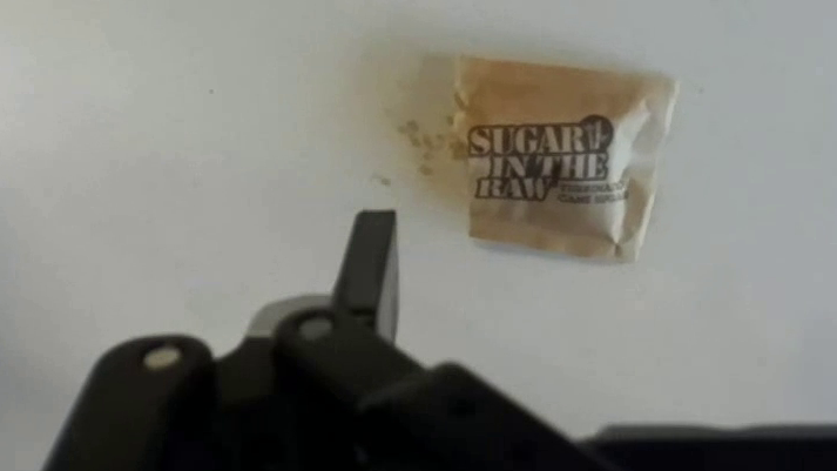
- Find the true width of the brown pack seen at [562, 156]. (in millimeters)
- 53 mm
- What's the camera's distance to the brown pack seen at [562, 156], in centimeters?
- 20.9 cm
